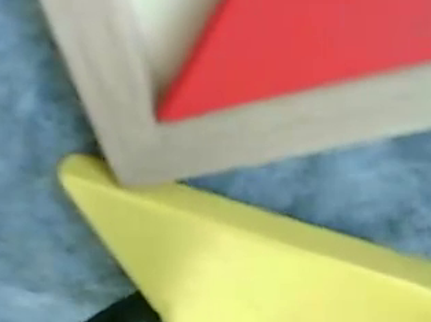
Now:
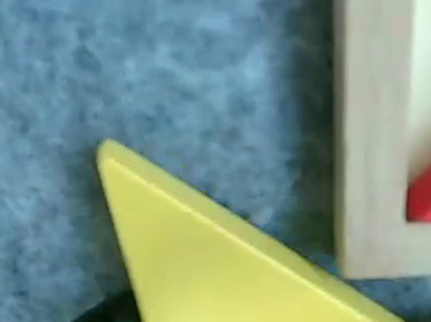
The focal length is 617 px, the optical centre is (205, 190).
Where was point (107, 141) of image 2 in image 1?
moved
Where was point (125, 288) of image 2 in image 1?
on the gripper
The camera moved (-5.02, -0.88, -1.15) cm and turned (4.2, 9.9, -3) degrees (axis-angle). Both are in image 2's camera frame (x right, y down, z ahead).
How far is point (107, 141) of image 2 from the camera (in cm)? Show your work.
In image 1: it moved, so can't triangulate
Depth by eye ≈ 9.7 cm
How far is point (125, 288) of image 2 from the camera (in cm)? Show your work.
In image 1: it moves with the camera, so can't triangulate
Depth by eye ≈ 11.1 cm
